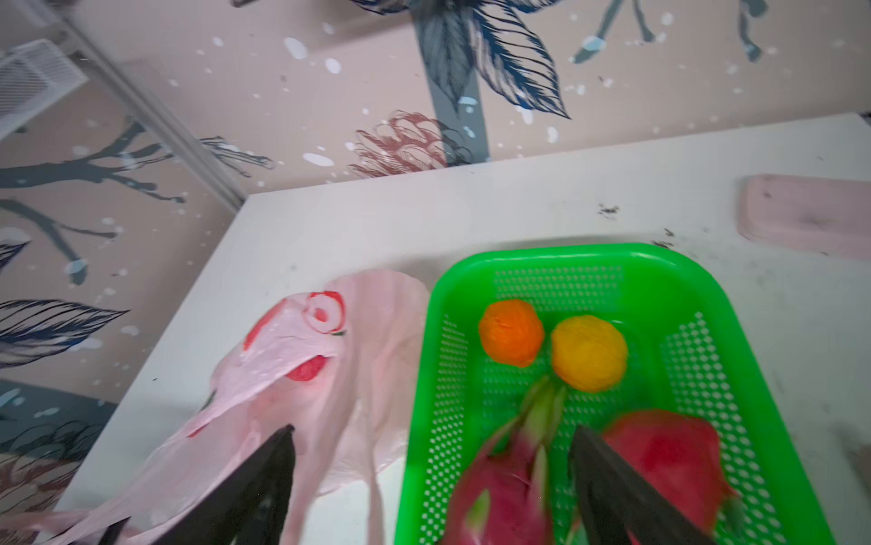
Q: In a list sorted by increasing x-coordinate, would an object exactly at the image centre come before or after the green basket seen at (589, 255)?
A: Before.
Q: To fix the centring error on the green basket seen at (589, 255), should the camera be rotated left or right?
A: Right.
